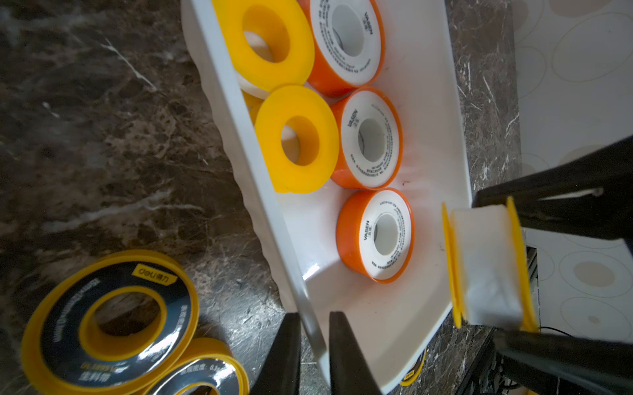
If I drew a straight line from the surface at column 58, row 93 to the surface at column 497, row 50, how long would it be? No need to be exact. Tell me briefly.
About 57 cm apart.
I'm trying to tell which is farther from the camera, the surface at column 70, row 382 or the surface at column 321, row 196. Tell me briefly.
Farther: the surface at column 321, row 196
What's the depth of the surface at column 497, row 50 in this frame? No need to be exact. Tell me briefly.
That's 39 cm.
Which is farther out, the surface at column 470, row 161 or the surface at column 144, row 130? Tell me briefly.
That would be the surface at column 470, row 161.
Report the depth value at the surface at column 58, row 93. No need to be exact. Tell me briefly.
I'd say 9 cm.
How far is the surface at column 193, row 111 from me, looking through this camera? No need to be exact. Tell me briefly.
I'd say 12 cm.
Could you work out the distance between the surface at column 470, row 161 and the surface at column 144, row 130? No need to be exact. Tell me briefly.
Around 39 cm, point to point.
